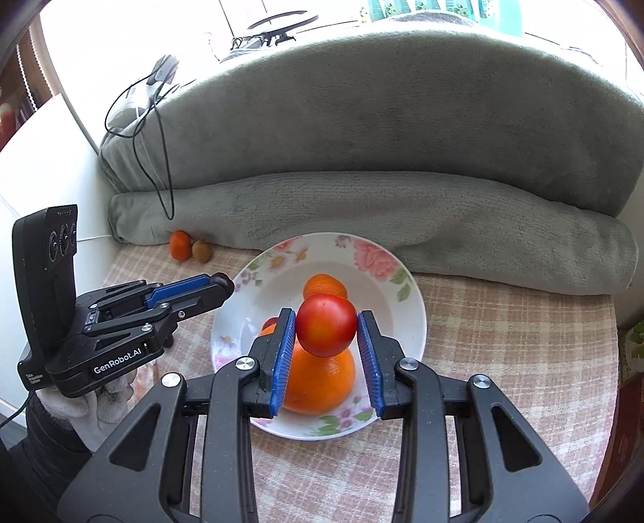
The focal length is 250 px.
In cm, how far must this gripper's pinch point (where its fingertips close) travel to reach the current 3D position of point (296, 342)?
2.7

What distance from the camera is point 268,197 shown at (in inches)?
9.78

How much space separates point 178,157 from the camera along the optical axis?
0.277 meters

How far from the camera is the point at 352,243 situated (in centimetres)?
22.3

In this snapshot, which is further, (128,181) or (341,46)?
(128,181)

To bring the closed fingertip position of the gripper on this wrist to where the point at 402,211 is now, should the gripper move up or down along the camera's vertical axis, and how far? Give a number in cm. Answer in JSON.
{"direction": "up", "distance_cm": 7.3}

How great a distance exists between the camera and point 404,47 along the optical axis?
0.118m

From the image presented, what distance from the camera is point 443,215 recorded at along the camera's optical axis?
0.600ft

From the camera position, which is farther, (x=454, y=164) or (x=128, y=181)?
(x=128, y=181)

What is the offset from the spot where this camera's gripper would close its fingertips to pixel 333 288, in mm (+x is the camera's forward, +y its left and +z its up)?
(65, -7, 9)

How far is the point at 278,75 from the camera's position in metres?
0.163

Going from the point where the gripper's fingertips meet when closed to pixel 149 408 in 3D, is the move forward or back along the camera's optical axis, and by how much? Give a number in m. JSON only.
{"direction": "back", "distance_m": 0.081}

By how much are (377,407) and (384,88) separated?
0.191 metres

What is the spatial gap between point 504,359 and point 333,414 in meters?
0.145

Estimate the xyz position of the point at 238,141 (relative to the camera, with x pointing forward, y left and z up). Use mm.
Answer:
(233, 90, 119)

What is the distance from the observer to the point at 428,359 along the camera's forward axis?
0.570 feet

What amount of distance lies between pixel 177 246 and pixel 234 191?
0.413 ft

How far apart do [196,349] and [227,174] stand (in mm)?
209

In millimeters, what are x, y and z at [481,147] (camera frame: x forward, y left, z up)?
(154, -125, 84)

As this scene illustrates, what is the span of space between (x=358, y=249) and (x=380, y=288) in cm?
4.1

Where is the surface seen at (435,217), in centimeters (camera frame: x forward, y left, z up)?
(18.7, -9.2, 3.0)

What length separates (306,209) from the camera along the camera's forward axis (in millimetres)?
242

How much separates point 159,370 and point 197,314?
0.160 meters

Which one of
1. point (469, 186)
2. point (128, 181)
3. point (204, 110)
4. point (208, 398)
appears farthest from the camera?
point (128, 181)

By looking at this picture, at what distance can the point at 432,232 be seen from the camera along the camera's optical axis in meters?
0.193

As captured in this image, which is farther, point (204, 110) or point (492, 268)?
point (204, 110)

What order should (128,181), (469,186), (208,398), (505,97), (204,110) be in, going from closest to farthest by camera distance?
(208,398)
(505,97)
(469,186)
(204,110)
(128,181)
